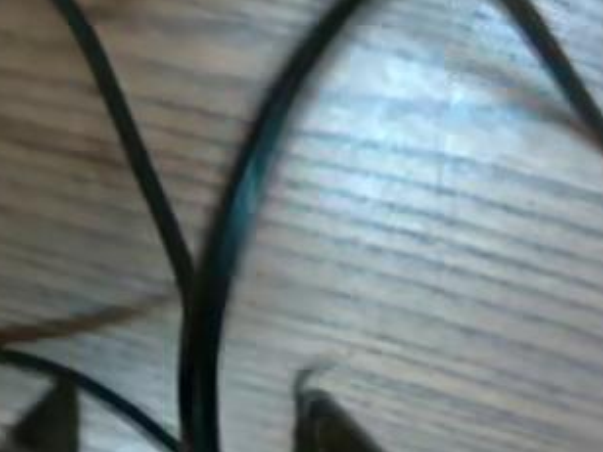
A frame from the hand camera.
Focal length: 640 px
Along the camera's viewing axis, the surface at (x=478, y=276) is one hundred eighty-two millimetres out.
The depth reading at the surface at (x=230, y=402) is one hundred eighty-four millimetres.
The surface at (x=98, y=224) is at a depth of one hundred sixty-four millimetres.
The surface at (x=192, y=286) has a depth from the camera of one hundred seventy-three millimetres.
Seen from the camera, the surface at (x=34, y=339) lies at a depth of one hundred seventy-one millimetres.
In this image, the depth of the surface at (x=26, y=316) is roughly one hundred sixty-nine millimetres.
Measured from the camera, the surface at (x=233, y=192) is one hundred sixty-seven millimetres away.
